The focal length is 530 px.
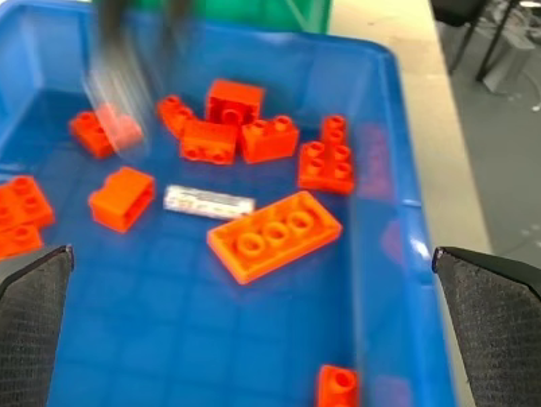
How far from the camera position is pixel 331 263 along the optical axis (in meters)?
0.263

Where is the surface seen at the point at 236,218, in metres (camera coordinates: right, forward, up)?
(-0.018, 0.267, -0.008)

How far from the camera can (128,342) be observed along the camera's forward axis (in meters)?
0.216

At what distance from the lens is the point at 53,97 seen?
0.324m

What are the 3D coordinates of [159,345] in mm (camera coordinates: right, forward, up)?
(-47, 218, -60)

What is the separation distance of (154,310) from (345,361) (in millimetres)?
85

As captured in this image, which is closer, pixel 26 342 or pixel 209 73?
pixel 26 342

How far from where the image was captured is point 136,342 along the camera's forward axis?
0.712 feet

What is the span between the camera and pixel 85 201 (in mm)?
268

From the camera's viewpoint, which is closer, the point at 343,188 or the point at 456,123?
the point at 343,188

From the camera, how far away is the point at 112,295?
9.08 inches

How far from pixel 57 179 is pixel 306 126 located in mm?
156

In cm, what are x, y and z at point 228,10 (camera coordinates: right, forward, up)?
(-2.7, 33.2, 12.0)

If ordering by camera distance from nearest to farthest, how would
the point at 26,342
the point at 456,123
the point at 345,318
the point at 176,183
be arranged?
the point at 26,342 → the point at 345,318 → the point at 176,183 → the point at 456,123

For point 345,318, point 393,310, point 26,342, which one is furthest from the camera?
point 345,318

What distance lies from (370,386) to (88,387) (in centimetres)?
11.1

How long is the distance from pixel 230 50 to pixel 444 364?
217 millimetres

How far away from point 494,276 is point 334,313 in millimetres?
161

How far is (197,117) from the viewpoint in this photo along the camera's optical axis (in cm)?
33.4

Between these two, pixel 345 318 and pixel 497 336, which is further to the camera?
pixel 345 318

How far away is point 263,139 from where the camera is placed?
30.0cm

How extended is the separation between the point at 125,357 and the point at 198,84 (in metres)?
0.182

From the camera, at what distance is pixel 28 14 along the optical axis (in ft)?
0.985
